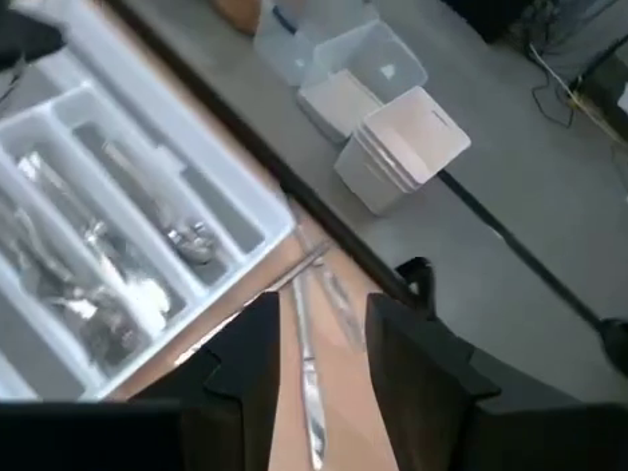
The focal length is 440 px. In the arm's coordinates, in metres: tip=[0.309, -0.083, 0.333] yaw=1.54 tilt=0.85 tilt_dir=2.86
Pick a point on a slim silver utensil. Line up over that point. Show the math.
Slim silver utensil: at (311, 396)
Spot straight below the gripper: (197, 414)
Gap right in the image: about 0.118 m
Gap up in the image: about 0.021 m
Image right, in the arm's axes = (cos(yaw), sin(yaw)) = (cos(1.54), sin(1.54)) = (0.031, 1.000)
Image up, in the arm's axes = (-sin(yaw), cos(yaw)) = (-1.000, 0.031)
Move = gap right * image right + gap up * image up = 0.118 * (0.031, 1.000) + 0.021 * (-1.000, 0.031) = (-0.017, 0.119) m
Goal = tip + move = (0.309, -0.083) + (-0.017, 0.119) = (0.292, 0.036) m
Length of the move = sqrt((-0.017)^2 + 0.119^2) = 0.120 m
Lined up before the move (within 0.02 m)? 0.120 >= 0.02, so no
